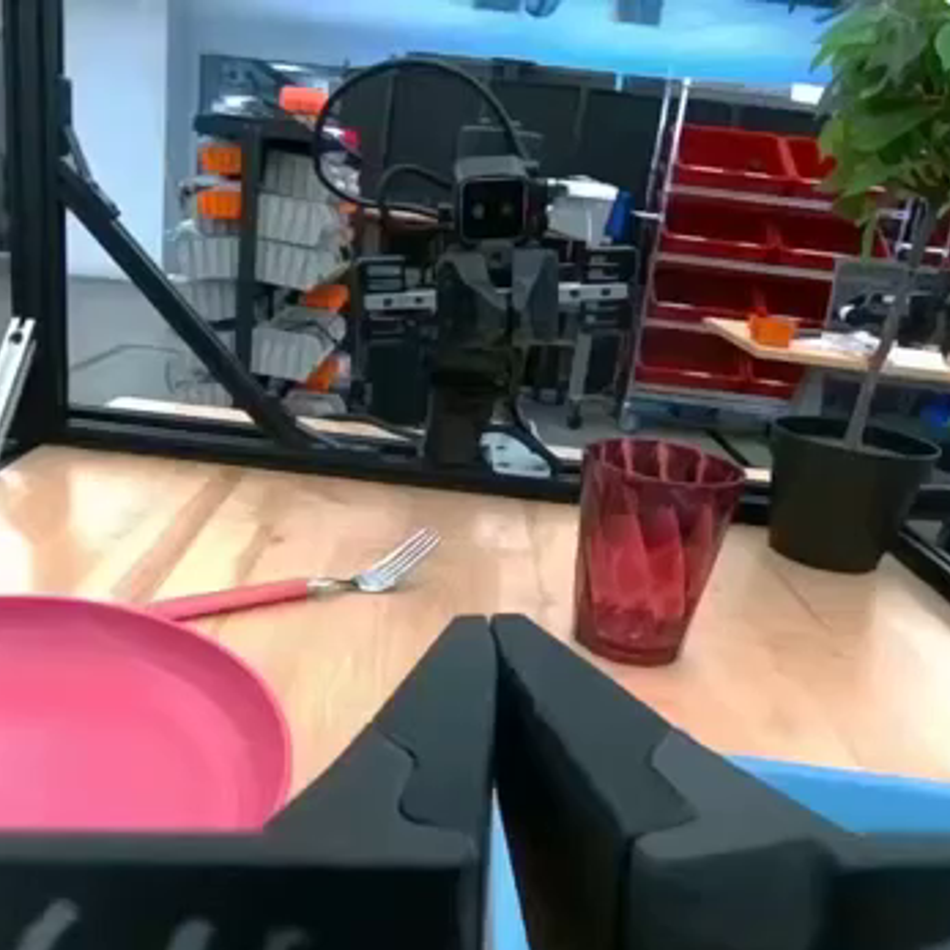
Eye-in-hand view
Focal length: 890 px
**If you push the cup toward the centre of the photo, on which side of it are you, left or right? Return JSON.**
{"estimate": "right"}

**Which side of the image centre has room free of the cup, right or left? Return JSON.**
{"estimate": "left"}

